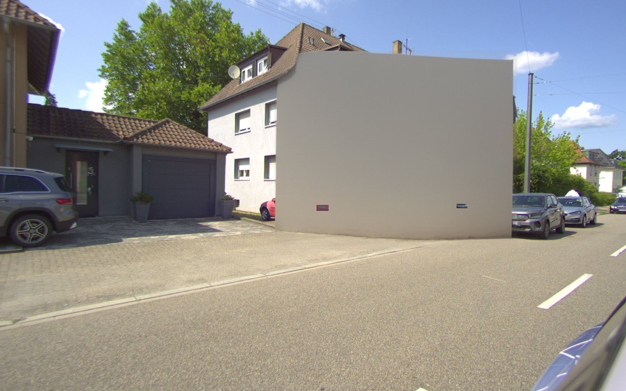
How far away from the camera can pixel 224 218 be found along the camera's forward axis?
1377cm

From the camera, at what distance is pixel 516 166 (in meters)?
30.1

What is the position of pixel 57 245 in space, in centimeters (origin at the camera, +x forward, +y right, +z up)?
(736, -582, -110)

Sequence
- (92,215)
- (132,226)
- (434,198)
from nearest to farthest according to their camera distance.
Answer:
(132,226) → (92,215) → (434,198)

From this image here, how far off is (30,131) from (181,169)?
15.8ft

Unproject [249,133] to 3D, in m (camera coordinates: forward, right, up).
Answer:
(18.92, -3.68, 3.50)

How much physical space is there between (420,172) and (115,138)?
17.5m

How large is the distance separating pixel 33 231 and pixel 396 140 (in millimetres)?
18429

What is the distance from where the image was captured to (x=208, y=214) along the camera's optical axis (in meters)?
14.0

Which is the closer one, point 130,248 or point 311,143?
point 130,248

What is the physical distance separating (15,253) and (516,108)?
37.3 meters

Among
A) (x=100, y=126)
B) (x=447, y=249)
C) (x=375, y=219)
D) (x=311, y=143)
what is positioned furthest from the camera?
(x=311, y=143)

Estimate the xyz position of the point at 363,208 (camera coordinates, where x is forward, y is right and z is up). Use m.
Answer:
(16.11, 2.46, -0.61)

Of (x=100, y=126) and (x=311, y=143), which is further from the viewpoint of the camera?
(x=311, y=143)

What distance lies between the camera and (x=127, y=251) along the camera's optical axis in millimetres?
7172

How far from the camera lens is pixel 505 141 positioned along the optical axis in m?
30.0

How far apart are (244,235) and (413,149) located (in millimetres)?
16387

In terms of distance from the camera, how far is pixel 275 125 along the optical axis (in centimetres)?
1692

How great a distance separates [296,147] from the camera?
51.5ft

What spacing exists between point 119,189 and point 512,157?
31.4 m

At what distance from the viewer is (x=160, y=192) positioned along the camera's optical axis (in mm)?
12674

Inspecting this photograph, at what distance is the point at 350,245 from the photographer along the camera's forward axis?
358 inches
